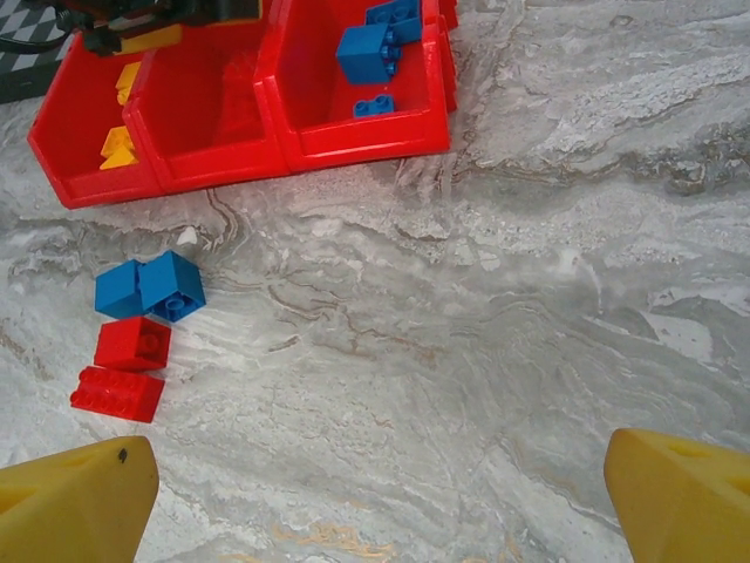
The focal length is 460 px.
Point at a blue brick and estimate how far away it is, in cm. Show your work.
Pixel: (368, 53)
Endpoints: (336, 54), (401, 54)
Span in pixels = 401 - 336 = 65 px
Actual span ≈ 5.3 cm
Depth = focal length * actual span / span in pixels = 460 * 5.3 / 65 = 37.5 cm
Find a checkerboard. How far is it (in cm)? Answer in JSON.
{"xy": [27, 75], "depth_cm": 55.1}
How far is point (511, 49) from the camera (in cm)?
35.1
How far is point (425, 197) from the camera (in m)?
0.33
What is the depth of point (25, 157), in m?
0.54
